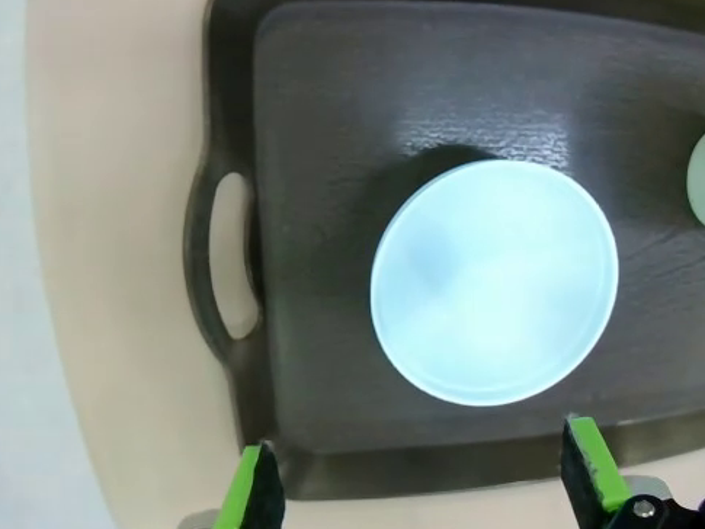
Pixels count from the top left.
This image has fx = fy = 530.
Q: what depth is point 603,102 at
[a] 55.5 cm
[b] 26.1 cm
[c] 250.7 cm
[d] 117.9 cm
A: b
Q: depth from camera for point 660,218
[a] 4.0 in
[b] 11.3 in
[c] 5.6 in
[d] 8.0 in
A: b
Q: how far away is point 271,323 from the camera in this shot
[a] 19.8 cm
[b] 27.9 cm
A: b
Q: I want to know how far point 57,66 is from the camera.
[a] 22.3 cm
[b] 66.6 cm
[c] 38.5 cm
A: a
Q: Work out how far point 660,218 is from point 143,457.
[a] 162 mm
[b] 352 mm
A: b
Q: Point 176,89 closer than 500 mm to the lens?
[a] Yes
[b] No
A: a
